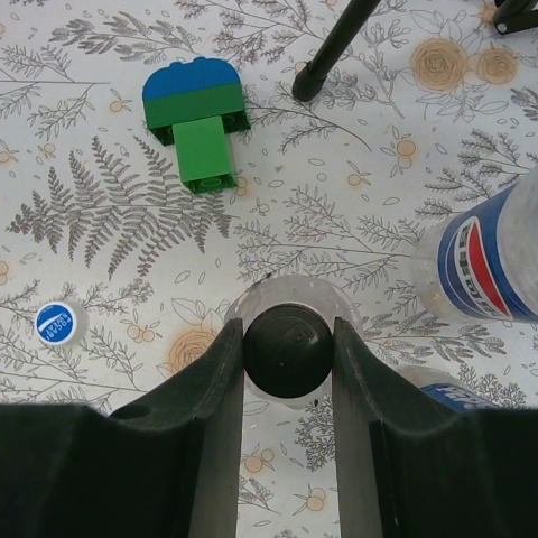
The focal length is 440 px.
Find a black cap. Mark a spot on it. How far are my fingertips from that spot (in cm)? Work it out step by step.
Where the fingertips would meet: pixel (292, 330), depth ≈ 14.9 cm
Black cap: pixel (289, 339), depth ≈ 13.7 cm
Forward = object depth − fingertip depth = 13.7 − 14.9 = -1.2 cm
Right of the fingertips ≈ -0.1 cm
Down from the fingertips ≈ 0.1 cm
Total distance = √(forward² + right² + down²) = √((-1.2)² + (-0.1)² + 0.1²) = 1.2 cm
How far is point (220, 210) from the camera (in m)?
0.30
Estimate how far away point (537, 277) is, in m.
0.14
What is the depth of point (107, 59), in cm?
31.5
